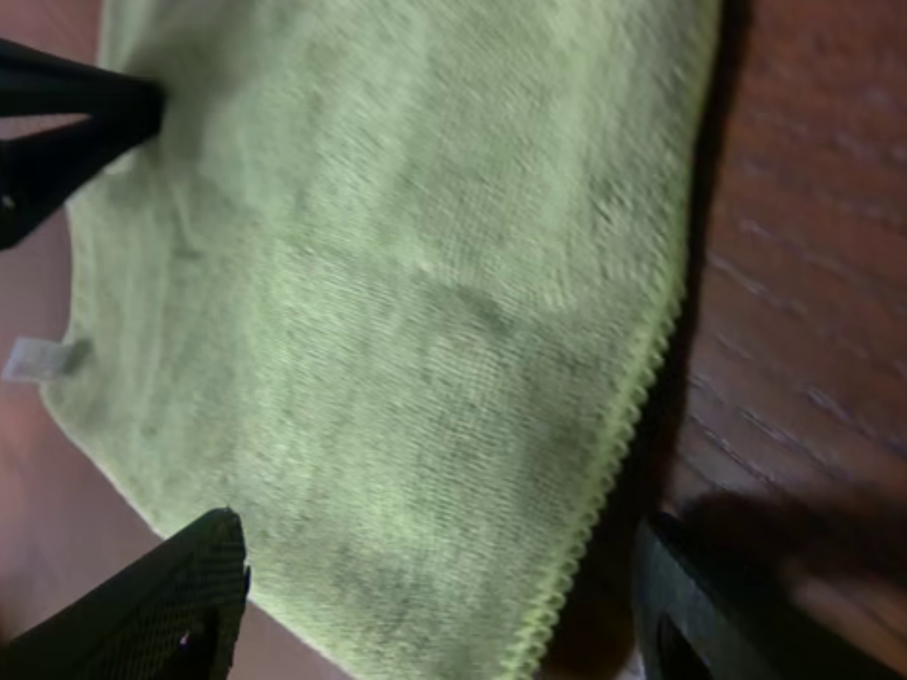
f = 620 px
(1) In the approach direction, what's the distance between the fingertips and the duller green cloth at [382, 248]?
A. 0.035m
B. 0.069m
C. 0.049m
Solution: B.
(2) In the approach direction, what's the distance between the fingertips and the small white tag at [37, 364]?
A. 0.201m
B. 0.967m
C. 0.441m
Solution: A.
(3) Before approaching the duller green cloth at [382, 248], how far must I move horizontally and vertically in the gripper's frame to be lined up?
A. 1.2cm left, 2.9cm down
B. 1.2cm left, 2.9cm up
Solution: B.
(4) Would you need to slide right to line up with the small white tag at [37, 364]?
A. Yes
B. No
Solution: B.
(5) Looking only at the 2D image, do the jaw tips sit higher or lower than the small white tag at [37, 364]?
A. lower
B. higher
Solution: A.
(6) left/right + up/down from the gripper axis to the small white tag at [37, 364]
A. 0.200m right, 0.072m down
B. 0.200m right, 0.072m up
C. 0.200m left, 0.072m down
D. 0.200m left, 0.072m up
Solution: C.
